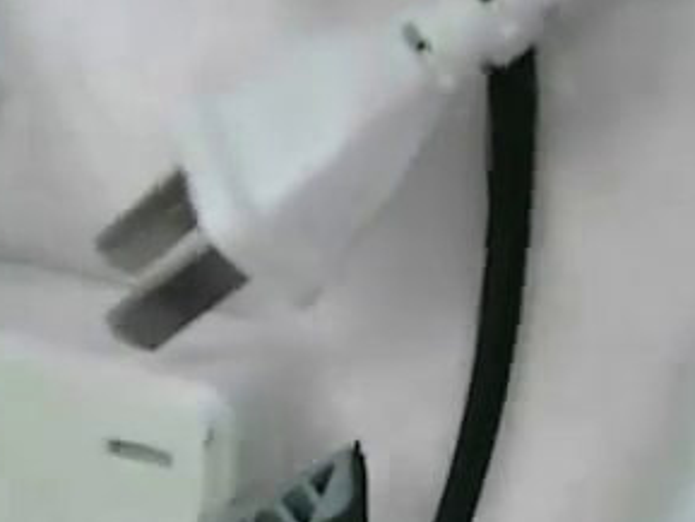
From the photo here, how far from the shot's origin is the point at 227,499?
0.115 metres

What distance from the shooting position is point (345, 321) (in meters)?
0.127

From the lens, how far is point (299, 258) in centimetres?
10.2

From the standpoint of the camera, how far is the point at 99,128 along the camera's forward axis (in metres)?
0.126

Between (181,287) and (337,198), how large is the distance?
0.017 m

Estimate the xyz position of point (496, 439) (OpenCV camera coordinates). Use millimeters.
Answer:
(18, 21, 127)

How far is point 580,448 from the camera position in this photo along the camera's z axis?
12.5cm

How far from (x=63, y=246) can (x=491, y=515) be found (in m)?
0.061

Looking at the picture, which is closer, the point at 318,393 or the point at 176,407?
the point at 176,407

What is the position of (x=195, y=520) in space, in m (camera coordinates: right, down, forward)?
(-0.016, 0.027, 0.113)

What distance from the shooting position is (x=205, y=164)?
0.328 feet

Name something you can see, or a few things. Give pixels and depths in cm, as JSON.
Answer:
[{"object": "white plug", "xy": [311, 169], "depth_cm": 9.9}]

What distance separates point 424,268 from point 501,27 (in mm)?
33

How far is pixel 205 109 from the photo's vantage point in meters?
0.101

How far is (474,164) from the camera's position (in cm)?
11.8
